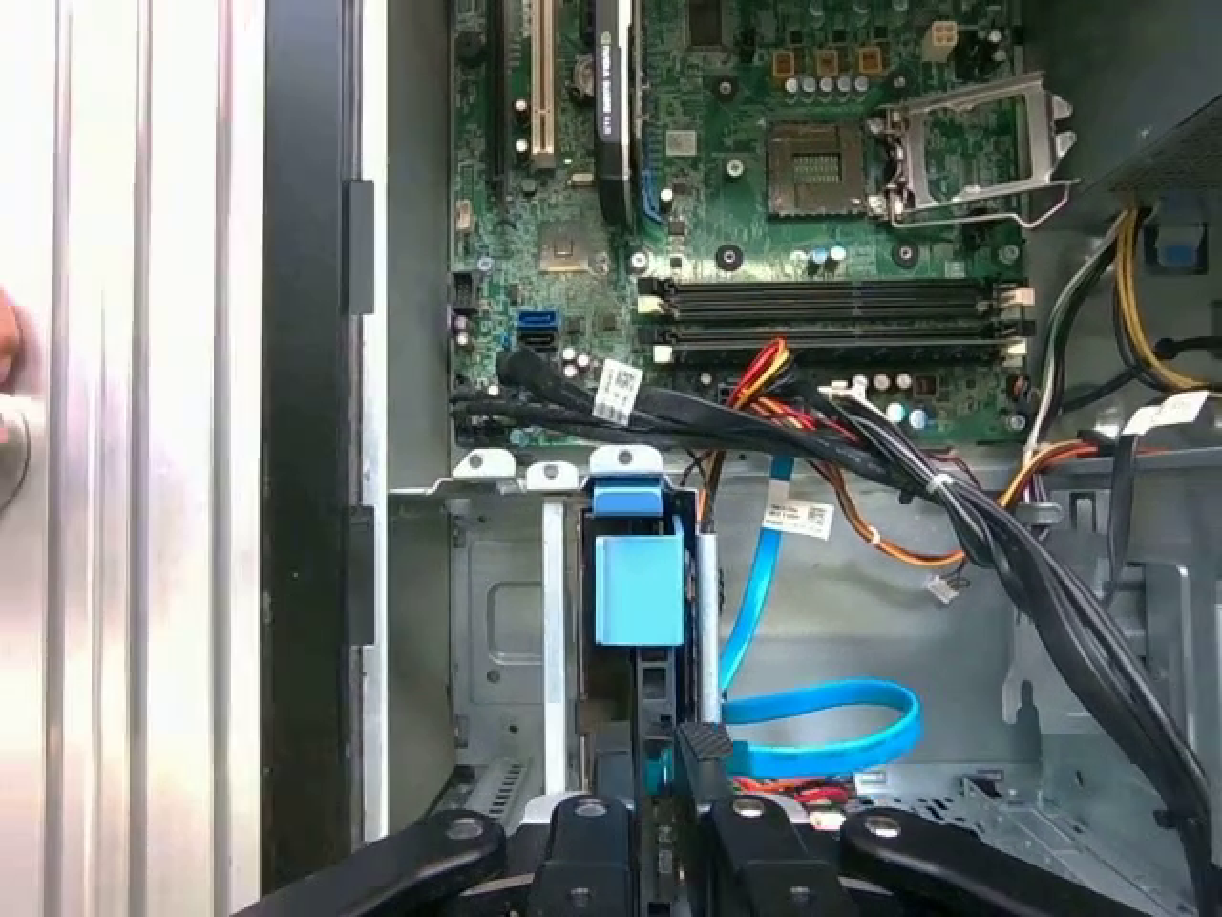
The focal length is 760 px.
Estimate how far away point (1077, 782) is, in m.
0.294
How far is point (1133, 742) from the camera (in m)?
0.204
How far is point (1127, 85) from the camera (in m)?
0.262
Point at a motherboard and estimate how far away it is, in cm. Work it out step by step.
Pixel: (680, 170)
Opposite edges: (453, 222), (1016, 222)
Apparent span = 1016 - 453 = 563 px
Actual span ≈ 24.0 cm
Depth = focal length * actual span / apparent span = 760 * 24.0 / 563 = 32.4 cm
